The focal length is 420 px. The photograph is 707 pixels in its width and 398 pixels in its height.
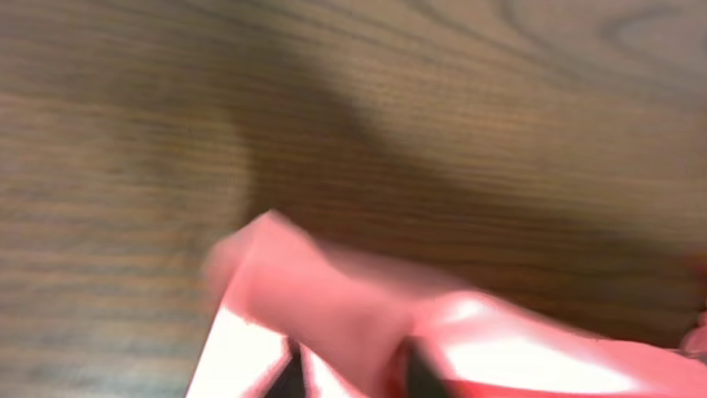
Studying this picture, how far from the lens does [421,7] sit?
27.6 cm

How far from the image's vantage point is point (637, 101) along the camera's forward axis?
34.2 cm

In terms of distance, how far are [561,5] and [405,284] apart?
24.7cm

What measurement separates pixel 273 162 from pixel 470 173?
129 mm

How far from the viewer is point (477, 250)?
0.891ft

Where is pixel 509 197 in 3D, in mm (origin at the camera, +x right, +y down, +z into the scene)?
(106, -1, 285)

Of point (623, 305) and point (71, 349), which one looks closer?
point (71, 349)

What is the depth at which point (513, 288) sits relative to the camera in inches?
10.98

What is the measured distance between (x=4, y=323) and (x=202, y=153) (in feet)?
0.373

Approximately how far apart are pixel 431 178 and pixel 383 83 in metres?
0.066

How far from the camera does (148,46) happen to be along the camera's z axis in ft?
0.703

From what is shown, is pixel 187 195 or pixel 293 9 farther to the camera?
pixel 293 9

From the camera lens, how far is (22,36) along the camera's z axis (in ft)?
0.641

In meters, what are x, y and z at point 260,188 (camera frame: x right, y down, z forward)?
(-0.050, -0.005, 0.227)

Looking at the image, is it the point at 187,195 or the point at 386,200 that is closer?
the point at 187,195

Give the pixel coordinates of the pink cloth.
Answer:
(365, 326)

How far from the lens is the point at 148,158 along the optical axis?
8.21 inches

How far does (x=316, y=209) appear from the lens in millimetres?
237
